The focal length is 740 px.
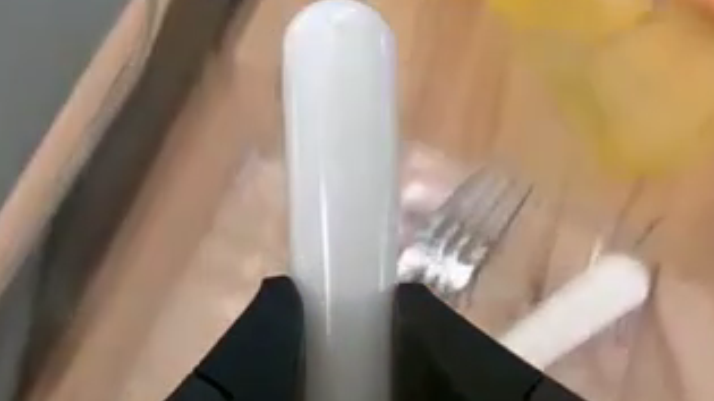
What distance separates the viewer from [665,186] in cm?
26.6

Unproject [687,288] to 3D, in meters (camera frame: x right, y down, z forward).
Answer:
(0.107, 0.029, 0.251)

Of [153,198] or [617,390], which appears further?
[153,198]

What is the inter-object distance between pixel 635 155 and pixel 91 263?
0.196 meters

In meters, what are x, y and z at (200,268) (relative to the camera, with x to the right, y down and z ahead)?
(-0.055, 0.024, 0.253)

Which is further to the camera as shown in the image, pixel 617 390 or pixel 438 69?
pixel 438 69

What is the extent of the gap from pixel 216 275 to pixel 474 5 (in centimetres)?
14.9

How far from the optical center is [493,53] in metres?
0.290

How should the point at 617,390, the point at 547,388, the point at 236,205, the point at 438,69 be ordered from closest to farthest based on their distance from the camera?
1. the point at 547,388
2. the point at 617,390
3. the point at 236,205
4. the point at 438,69

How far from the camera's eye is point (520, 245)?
0.255 metres

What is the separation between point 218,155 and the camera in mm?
271

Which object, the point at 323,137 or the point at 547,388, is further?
the point at 323,137

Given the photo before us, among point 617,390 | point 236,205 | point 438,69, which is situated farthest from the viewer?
point 438,69

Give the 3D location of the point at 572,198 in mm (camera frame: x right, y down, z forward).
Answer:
(74, -1, 263)

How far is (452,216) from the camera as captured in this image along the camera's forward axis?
25.9 cm

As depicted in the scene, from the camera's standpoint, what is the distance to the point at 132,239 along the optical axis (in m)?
0.257

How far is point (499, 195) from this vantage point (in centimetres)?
26.3

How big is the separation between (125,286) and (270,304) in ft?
0.556

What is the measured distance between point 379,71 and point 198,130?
178 mm

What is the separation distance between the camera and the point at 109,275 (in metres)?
0.251

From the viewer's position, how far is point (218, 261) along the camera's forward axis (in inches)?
9.99

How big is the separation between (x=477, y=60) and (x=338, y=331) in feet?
0.666

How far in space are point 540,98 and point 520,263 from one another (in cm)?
6.7
